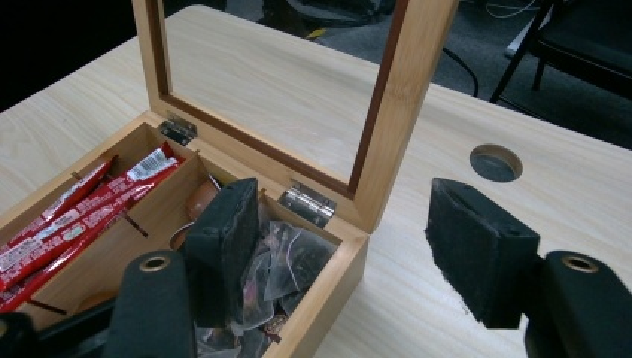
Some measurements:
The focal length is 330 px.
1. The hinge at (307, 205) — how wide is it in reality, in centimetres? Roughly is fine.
Approximately 2 cm.
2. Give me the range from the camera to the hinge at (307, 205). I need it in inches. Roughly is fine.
It's 9 in away.
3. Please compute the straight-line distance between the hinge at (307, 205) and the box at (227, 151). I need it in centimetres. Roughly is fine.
Just about 8 cm.
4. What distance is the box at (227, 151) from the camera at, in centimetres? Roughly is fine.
It's about 25 cm away.
